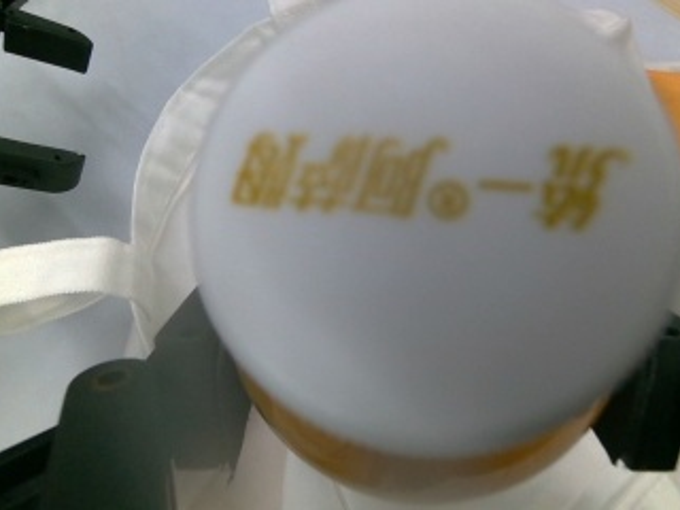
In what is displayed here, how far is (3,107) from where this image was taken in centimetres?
35.2

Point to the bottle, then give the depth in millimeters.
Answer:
(438,228), 60 millimeters

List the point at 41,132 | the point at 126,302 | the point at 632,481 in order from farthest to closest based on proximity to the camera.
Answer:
the point at 41,132 → the point at 126,302 → the point at 632,481

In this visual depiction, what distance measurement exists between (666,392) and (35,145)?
251mm

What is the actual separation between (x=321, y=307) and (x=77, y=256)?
15.2 centimetres

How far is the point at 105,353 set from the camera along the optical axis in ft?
0.946

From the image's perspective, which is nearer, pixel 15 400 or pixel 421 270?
pixel 421 270

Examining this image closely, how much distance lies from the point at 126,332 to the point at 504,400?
0.910ft

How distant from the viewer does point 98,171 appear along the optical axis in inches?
12.68

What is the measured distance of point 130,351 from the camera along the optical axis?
0.284 metres

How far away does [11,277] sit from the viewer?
0.178 m

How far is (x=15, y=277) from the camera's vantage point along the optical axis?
178 mm

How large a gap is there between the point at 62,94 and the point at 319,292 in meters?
0.364

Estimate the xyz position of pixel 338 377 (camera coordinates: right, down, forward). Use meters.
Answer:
(0.000, 0.016, 0.061)

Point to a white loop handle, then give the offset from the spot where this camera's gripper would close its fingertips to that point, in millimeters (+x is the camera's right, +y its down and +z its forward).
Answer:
(37,281), offset (-126, 3, 64)

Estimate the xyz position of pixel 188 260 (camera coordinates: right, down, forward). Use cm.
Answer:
(-7.6, 0.3, 23.7)

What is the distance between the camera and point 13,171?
214 millimetres

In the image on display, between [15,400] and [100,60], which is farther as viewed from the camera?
[100,60]

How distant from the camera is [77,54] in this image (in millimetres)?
264
